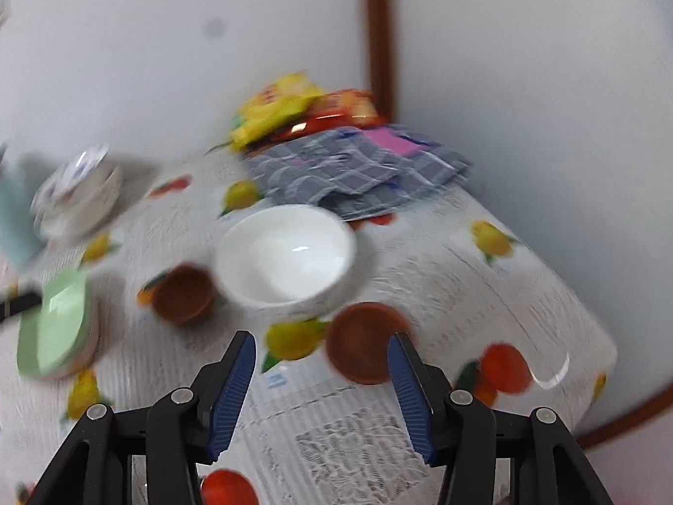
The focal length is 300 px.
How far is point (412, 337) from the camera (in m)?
0.250
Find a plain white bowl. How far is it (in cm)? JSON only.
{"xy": [284, 256], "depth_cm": 31.1}
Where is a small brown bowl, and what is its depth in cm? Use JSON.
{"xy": [360, 331], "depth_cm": 24.0}
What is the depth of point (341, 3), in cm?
47.4
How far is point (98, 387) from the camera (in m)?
0.228
